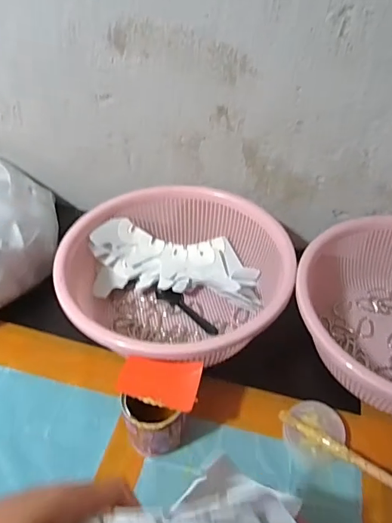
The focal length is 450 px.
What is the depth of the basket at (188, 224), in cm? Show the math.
Endpoints: (51, 274), (296, 274)
Real size ≈ 31.2 cm
Size in pixels = 296 − 51 = 245 px
Distance from the camera = focal length × real size ÷ size in pixels = 450 × 31.2 ÷ 245 = 57.3 cm
